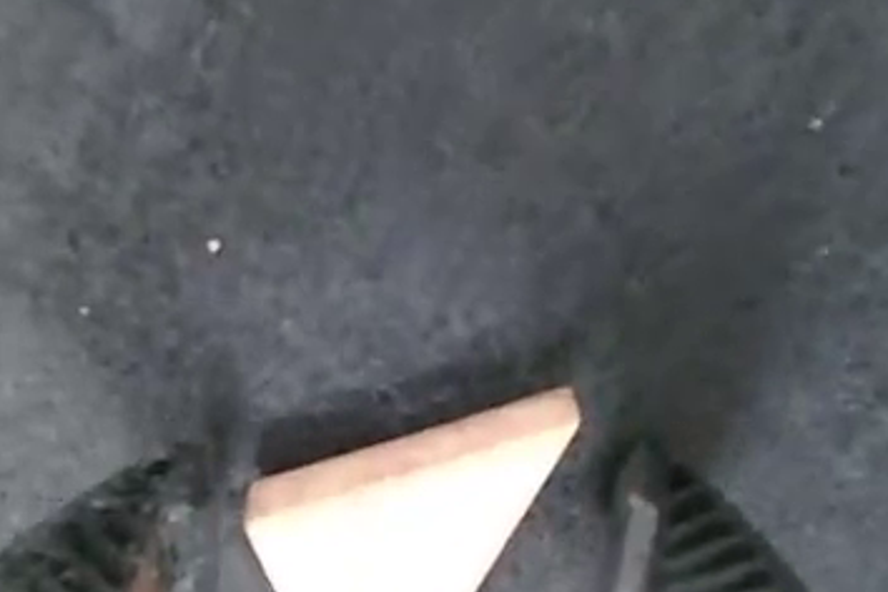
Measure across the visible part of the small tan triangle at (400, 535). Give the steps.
True span ≈ 2.2 cm
Endpoints: (297, 470), (479, 585)
Span in pixels = √((479 − 297)² + (585 − 470)²) = 215 px
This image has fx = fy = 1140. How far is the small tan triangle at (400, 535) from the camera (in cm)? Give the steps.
Depth = focal length × true span / span in pixels = 1140 × 2.2 / 215 = 11.7 cm
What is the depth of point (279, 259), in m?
0.11
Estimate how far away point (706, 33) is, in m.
0.10
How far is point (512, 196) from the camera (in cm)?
10.5
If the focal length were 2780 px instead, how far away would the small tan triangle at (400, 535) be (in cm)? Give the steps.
Depth = focal length × true span / span in pixels = 2780 × 2.2 / 215 = 28.4 cm
